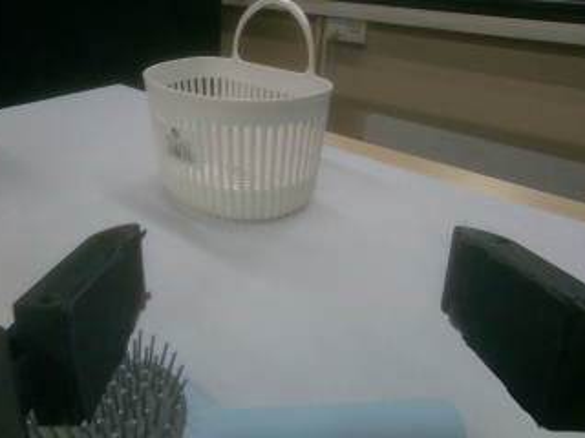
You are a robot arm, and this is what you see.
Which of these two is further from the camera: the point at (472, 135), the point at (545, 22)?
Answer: It's the point at (472, 135).
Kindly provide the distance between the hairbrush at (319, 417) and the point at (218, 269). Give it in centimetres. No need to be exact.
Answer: My estimate is 12 cm.
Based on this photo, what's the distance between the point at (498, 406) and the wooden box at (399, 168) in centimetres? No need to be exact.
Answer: I can't tell, because I don't see any wooden box.
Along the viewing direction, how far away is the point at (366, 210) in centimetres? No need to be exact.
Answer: Somewhere near 36 cm.
